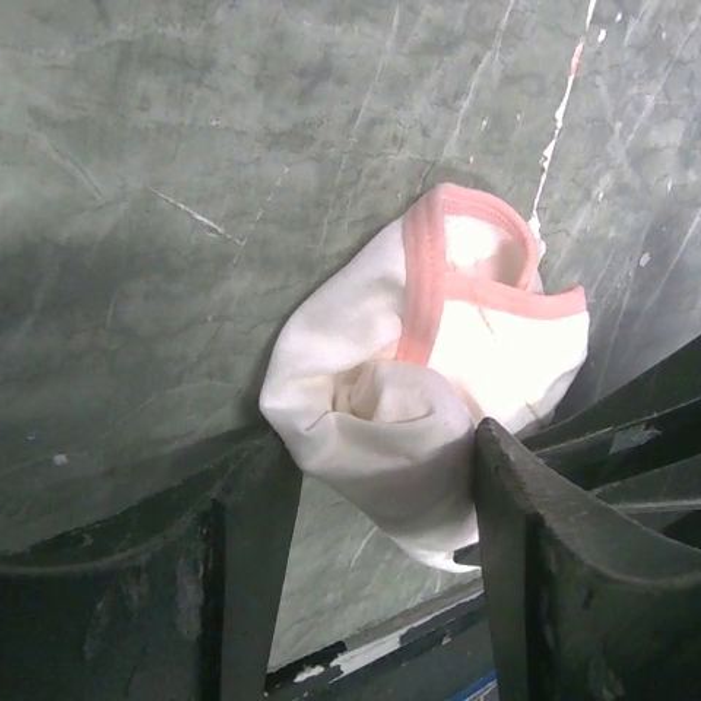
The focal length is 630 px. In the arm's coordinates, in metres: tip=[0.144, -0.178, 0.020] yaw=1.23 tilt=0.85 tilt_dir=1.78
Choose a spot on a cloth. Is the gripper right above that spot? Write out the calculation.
Cloth: at (428, 343)
Where the gripper would land: (381, 428)
Offset right in the image ~ 0.013 m
Offset up in the image ~ 0.018 m
Image right, in the arm's axes = (cos(yaw), sin(yaw)) = (cos(1.23), sin(1.23)) = (0.334, 0.942)
Image up, in the arm's axes = (-sin(yaw), cos(yaw)) = (-0.942, 0.334)
Move = offset right * image right + offset up * image up = 0.013 * (0.334, 0.942) + 0.018 * (-0.942, 0.334) = (-0.013, 0.018) m
New position = tip + move = (0.144, -0.178) + (-0.013, 0.018) = (0.131, -0.160) m
Length of the move = sqrt((-0.013)**2 + 0.018**2) = 0.022 m
Lined up (within 0.02 m)? 0.022 >= 0.02, so no
